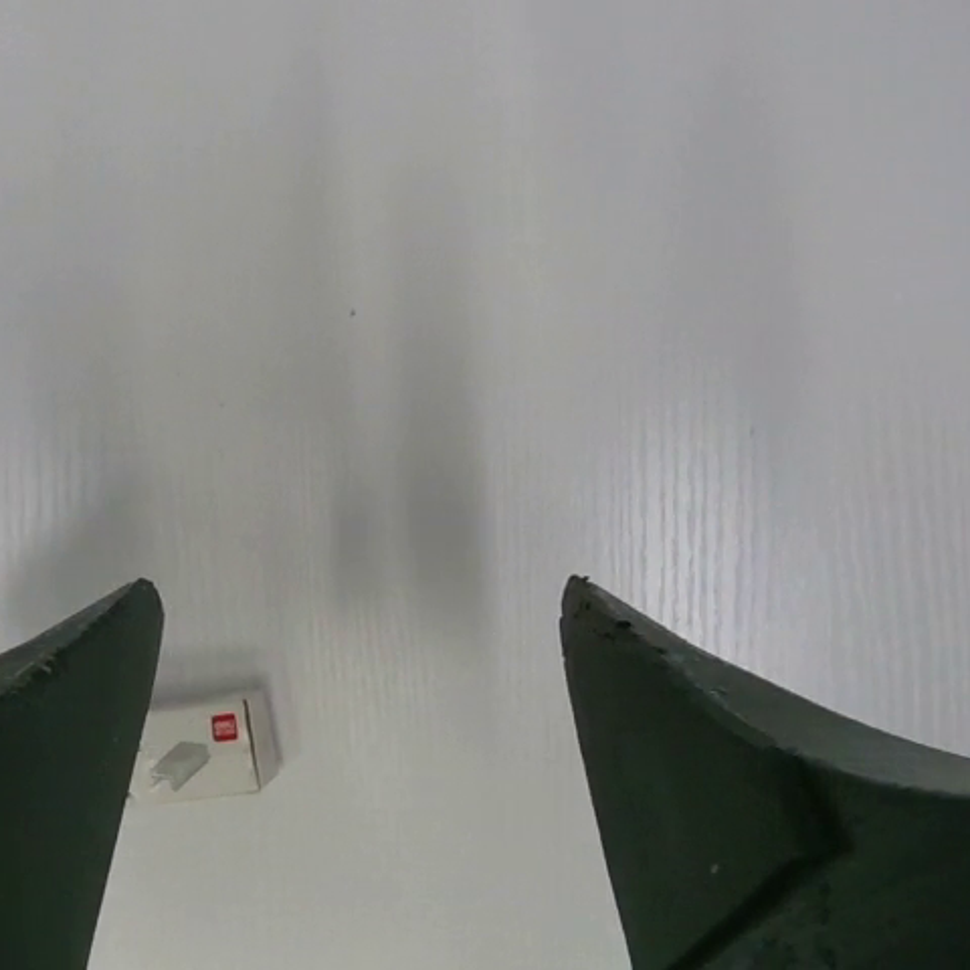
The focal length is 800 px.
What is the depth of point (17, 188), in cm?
27.5
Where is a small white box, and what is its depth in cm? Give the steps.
Location: (207, 748)
Edges: (195, 701), (206, 798)
Apparent span = √((206 − 195)² + (798 − 701)²) = 98 px
Real span ≈ 3.4 cm
Depth = focal length × real span / apparent span = 800 × 3.4 / 98 = 27.8 cm
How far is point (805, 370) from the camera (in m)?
0.246
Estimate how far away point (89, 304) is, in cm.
27.4
